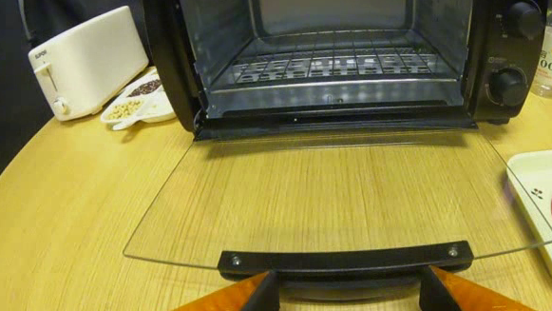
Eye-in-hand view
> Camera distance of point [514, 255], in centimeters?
14.4 centimeters from the camera.
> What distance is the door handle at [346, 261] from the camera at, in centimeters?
Roughly 14.7 centimeters from the viewpoint.
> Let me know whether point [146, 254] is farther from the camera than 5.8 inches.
Yes.
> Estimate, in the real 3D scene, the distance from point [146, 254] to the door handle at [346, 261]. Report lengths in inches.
Around 6.2 inches, point to point.
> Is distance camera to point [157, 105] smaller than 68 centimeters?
Yes.
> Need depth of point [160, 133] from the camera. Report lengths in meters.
Roughly 0.359 meters.
